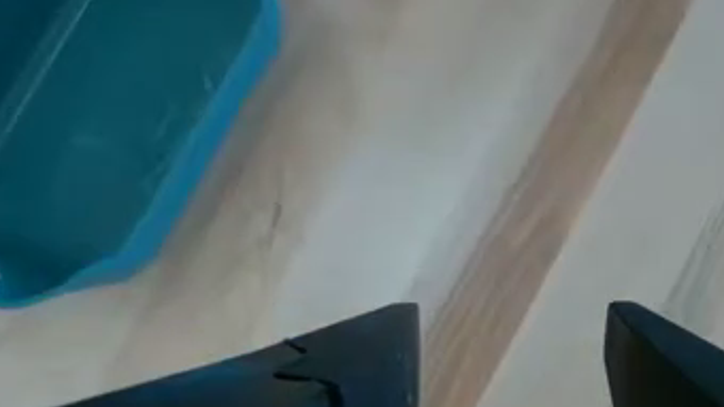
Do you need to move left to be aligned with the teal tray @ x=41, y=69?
yes
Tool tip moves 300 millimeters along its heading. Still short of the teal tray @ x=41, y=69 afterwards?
no
